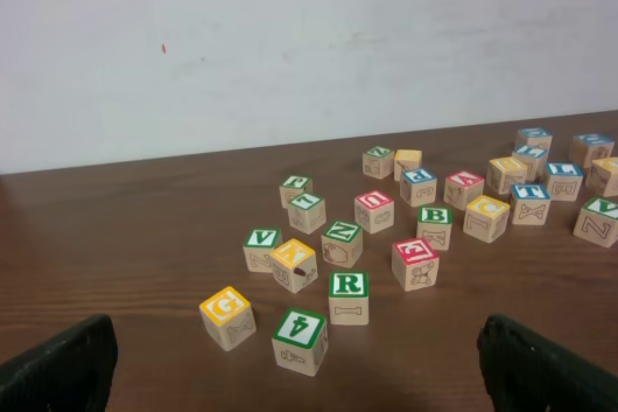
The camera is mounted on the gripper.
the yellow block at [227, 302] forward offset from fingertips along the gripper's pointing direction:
157mm
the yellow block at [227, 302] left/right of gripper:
Left
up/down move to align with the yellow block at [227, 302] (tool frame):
125mm down
